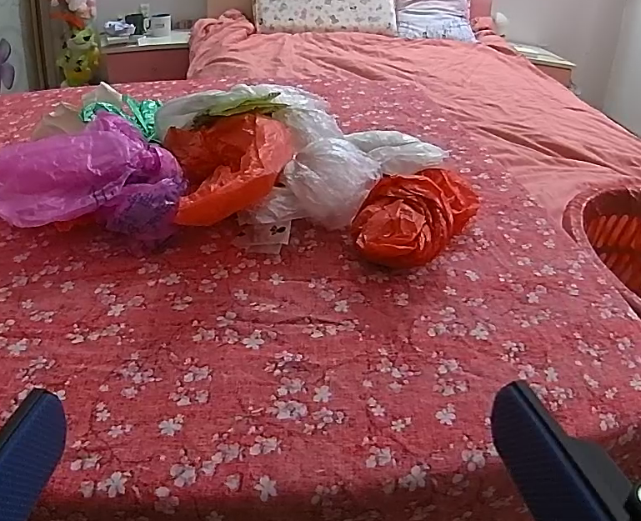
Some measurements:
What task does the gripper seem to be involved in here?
It seems to be about to pick up or sort the crumpled plastic bags.
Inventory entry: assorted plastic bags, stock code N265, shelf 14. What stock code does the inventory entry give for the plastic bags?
The stock code given is N265.
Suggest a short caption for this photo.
Crumpled plastic bags on a floral cloth
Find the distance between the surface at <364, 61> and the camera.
1865 mm, roughly.
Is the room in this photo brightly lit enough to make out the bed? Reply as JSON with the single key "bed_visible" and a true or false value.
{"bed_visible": true}
